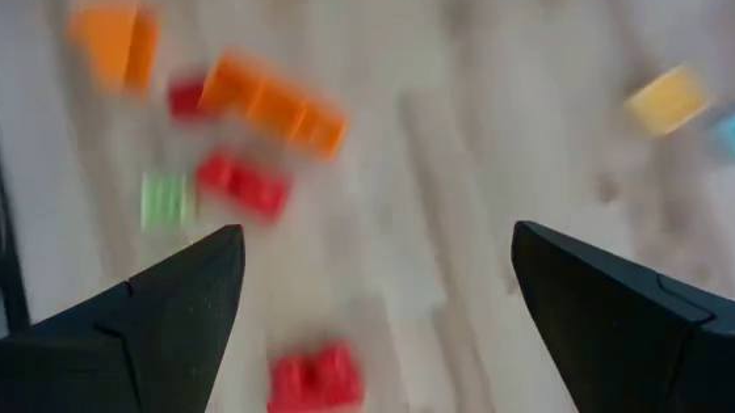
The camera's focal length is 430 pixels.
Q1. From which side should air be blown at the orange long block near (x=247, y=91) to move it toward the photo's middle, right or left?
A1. left

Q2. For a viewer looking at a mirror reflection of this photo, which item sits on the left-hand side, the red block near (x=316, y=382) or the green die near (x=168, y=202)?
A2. the red block

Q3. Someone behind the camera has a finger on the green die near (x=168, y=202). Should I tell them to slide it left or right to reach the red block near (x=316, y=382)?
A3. right

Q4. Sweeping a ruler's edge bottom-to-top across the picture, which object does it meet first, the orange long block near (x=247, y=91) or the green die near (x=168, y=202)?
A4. the green die

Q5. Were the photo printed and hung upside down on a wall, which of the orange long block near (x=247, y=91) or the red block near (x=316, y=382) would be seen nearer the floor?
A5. the orange long block

